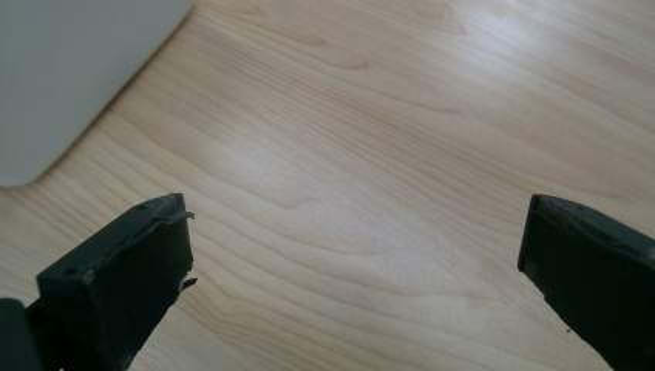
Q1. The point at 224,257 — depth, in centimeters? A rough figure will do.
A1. Around 18 cm

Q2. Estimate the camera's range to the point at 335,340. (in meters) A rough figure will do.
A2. Around 0.17 m

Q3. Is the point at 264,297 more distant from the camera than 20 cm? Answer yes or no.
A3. No

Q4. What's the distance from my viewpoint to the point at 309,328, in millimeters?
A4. Around 167 mm

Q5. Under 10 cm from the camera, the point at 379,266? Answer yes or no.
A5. No

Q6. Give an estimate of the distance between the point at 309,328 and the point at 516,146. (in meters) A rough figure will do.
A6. Around 0.16 m

